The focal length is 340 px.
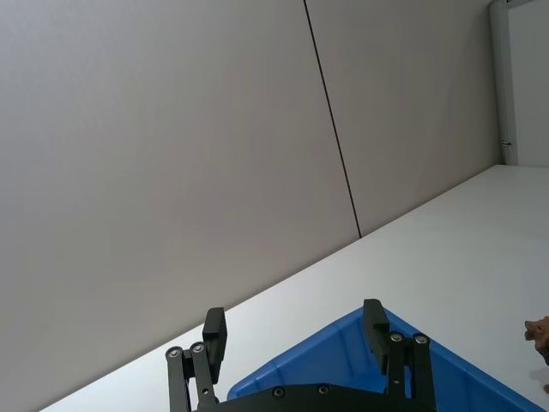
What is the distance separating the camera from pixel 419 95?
2.192ft

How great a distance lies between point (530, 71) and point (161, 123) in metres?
0.716

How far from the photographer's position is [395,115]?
2.138 feet

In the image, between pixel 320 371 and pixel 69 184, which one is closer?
pixel 320 371

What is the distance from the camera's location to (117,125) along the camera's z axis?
45.3 centimetres

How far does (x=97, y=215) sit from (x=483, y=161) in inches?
31.89

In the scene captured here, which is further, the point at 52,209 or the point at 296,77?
the point at 296,77

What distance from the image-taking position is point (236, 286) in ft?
1.863

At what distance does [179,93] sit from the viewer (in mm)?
481

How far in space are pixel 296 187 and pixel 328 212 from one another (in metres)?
0.084

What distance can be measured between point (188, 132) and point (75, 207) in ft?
0.596

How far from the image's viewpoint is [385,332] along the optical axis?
16.7 cm

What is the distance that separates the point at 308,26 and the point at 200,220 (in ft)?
1.173

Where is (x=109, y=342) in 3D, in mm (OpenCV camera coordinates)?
(-244, 206, 491)

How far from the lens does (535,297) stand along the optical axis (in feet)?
1.325

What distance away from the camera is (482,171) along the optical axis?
2.600 feet

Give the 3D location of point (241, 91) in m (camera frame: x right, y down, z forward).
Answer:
(-0.053, -0.168, 0.519)

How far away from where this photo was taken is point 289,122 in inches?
22.10

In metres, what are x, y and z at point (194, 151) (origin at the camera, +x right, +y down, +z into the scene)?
(-0.121, -0.074, 0.502)

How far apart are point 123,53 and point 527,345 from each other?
1.915 ft

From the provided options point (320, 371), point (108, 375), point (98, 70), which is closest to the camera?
point (320, 371)

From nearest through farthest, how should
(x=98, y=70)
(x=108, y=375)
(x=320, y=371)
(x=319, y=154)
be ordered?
1. (x=320, y=371)
2. (x=98, y=70)
3. (x=108, y=375)
4. (x=319, y=154)

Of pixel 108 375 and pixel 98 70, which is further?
pixel 108 375
